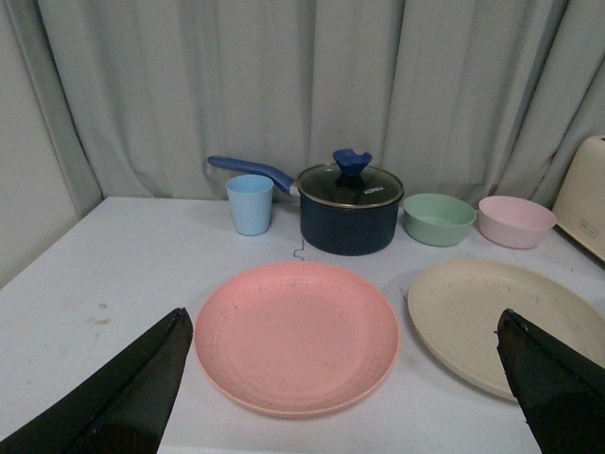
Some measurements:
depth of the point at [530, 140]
The camera is 0.632 m from the point at [530, 140].
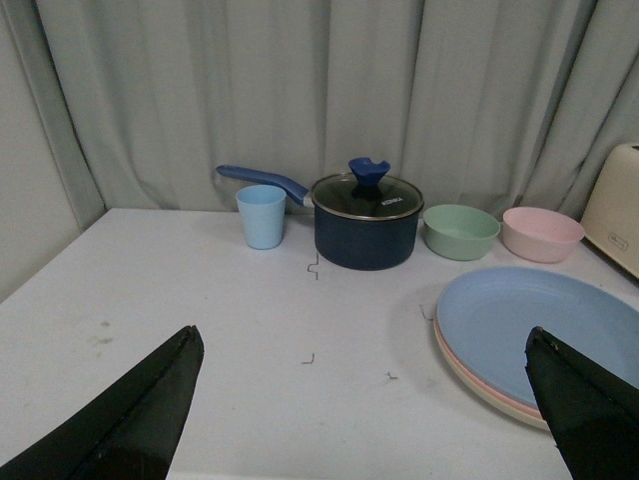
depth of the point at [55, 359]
The camera is 0.431 m from the point at [55, 359].
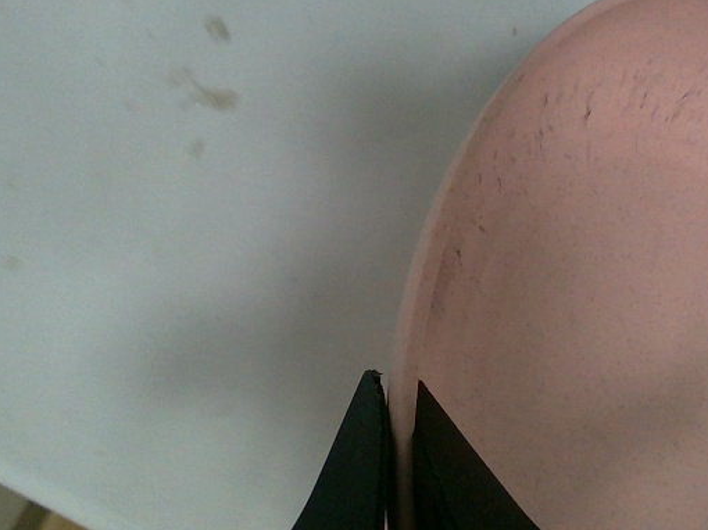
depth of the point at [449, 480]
The camera is 0.074 m from the point at [449, 480].
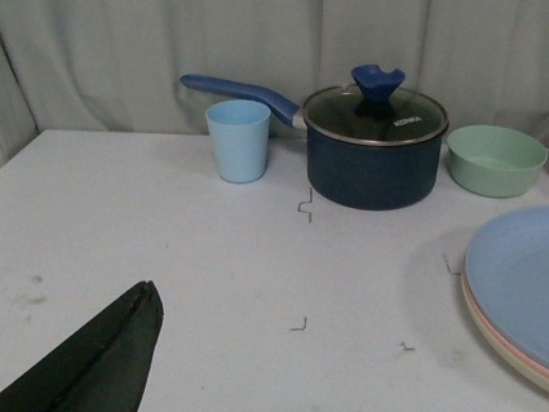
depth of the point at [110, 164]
The camera is 0.679 m from the point at [110, 164].
